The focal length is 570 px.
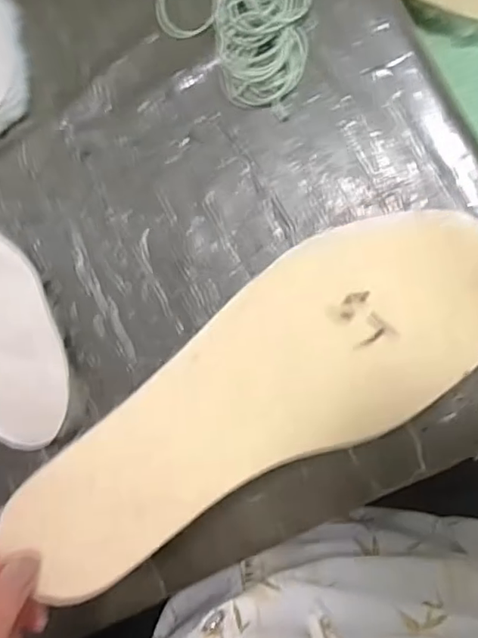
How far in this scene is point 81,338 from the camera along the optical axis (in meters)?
0.379

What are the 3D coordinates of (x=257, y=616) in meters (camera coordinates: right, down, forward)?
(0.009, 0.142, 0.272)

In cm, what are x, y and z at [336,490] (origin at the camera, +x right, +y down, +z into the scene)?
(5.9, 10.4, 34.5)

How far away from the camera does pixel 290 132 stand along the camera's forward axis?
14.03 inches

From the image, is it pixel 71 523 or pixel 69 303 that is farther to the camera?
pixel 69 303

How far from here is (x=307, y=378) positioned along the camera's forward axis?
276 mm

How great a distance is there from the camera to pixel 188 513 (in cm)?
27.8

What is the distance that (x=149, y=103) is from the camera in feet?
1.234

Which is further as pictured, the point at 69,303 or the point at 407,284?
the point at 69,303

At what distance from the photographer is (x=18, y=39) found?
15.15 inches

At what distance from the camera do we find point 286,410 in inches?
10.92

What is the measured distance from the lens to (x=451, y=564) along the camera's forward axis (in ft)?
1.047

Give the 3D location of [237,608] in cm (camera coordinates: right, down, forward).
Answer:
(-0.1, 14.0, 27.5)

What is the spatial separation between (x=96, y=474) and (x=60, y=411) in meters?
0.100

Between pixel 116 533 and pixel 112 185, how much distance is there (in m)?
0.219

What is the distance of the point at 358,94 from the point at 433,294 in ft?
0.503

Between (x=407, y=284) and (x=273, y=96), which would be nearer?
(x=407, y=284)

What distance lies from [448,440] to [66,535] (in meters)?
0.219

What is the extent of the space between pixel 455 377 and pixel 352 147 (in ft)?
0.525

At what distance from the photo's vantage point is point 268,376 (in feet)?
0.910

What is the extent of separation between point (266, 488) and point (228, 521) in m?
0.033
